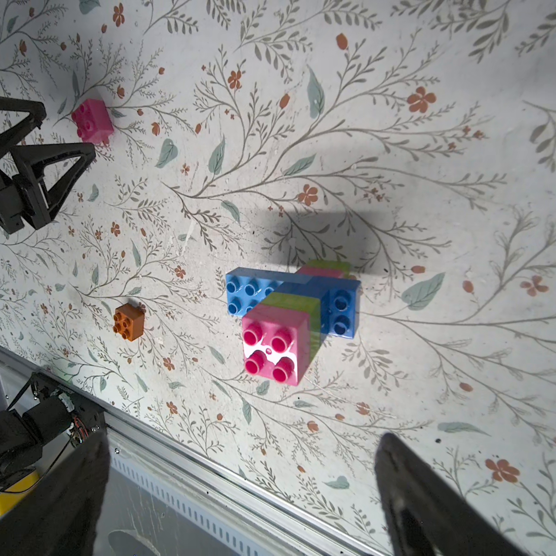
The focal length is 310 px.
> From the camera's angle, does the lime-green brick located at x=303, y=304 head right if it's pushed at the orange brick located at x=127, y=315?
No
> A cursor meant for the lime-green brick located at x=303, y=304 was placed on the orange brick located at x=127, y=315 by mistake. Which direction, as seen in this photo, corrects it: right or left?
Right
> If I flick the pink end brick located at x=90, y=116 sideways toward whichever left-or-right border of the image is farthest, does it go right or left?
Right
> If they were exactly equal in size, which would fill less of the frame: the orange brick located at x=127, y=315 or the lime-green brick located at x=303, y=304?
The orange brick
> Compared with the lime-green brick located at x=303, y=304, does the orange brick located at x=127, y=315 need the focus ring turned more toward infinity?
Yes
